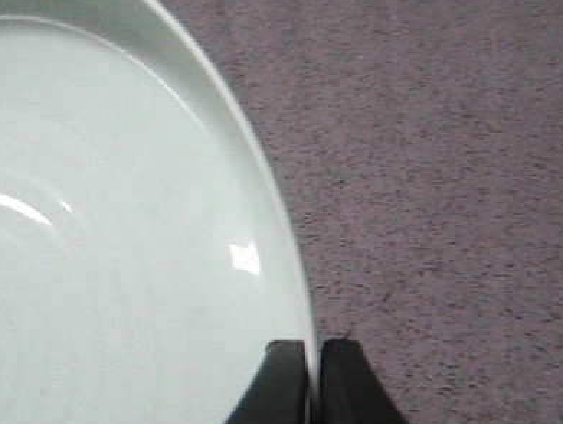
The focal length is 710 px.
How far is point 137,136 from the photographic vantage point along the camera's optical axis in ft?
0.518

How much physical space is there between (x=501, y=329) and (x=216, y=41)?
383mm

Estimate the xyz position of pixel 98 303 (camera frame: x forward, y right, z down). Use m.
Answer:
(0.154, -0.039, 0.020)

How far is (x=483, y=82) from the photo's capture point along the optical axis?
490 millimetres

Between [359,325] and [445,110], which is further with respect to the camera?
[445,110]

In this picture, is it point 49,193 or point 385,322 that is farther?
point 385,322

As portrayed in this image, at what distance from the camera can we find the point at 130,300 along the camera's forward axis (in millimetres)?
153

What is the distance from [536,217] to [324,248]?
0.118 metres

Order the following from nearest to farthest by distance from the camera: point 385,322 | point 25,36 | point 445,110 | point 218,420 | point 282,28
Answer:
point 218,420 < point 25,36 < point 385,322 < point 445,110 < point 282,28

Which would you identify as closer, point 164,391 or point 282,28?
point 164,391

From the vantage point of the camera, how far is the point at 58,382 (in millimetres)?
154

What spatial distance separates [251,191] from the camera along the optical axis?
0.494 ft

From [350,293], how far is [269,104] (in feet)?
0.652

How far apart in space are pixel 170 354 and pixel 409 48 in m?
0.440

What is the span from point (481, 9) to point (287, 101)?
18.3cm

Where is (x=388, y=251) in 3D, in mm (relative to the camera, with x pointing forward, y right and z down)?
(388, 59, 22)

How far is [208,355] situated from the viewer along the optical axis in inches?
5.77

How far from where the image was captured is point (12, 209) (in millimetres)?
162

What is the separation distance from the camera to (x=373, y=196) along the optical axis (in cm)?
42.4

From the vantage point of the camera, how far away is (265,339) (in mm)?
143

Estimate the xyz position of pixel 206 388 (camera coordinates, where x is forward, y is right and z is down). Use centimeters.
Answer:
(14.5, -1.5, 3.6)

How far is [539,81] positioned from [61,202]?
40.1cm

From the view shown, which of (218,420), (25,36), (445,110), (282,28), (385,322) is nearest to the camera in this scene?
(218,420)
